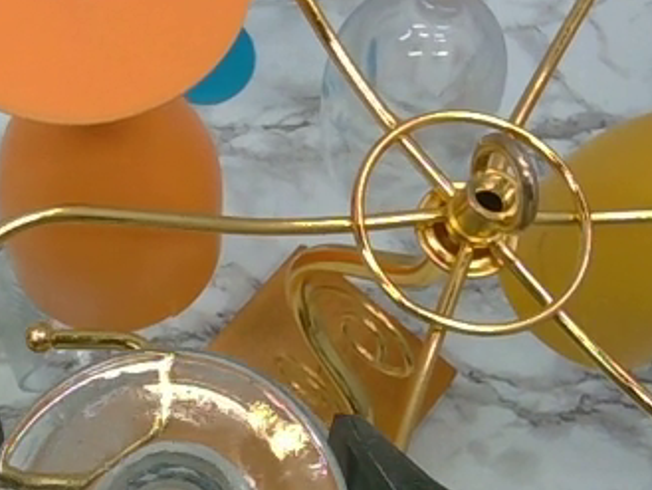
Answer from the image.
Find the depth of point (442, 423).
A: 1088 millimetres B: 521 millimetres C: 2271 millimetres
B
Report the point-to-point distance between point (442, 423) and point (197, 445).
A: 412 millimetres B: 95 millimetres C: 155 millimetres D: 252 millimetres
A
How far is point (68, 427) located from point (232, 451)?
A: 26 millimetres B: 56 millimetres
A
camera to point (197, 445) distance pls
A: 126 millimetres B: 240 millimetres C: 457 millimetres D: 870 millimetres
A
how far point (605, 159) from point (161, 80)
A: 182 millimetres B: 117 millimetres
A
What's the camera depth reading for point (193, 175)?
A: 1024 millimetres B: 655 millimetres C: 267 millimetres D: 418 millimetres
C
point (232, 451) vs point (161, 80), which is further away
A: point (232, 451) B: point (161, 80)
B
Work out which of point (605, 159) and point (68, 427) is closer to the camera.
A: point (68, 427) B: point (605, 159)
A
